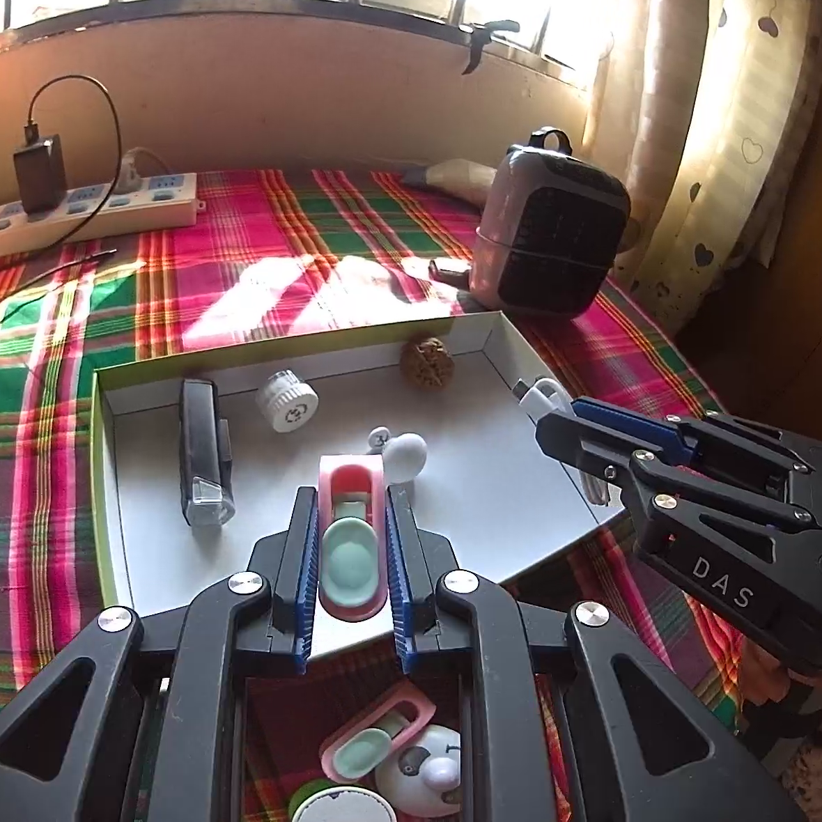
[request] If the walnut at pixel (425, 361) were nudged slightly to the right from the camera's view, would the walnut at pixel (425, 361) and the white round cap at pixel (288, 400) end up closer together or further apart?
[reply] further apart
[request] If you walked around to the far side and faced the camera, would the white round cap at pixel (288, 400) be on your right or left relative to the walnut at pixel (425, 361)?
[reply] right
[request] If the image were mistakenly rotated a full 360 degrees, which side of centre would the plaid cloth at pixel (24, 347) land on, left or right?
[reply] left
